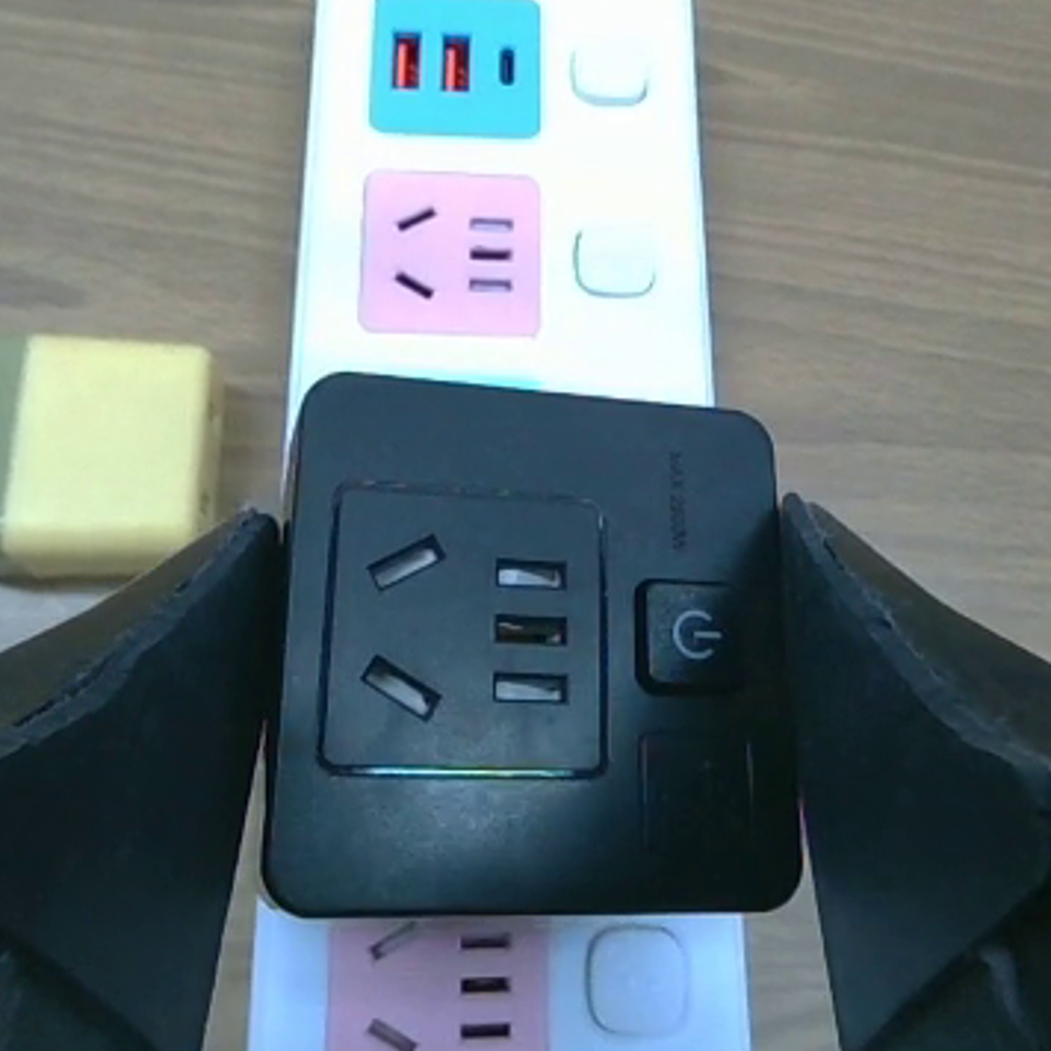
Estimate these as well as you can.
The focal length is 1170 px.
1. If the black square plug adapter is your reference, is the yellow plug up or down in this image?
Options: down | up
up
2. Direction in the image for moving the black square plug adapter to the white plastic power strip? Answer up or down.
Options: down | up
up
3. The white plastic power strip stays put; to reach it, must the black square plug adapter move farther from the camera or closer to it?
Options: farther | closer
farther
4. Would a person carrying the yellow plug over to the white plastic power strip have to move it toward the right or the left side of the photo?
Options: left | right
right
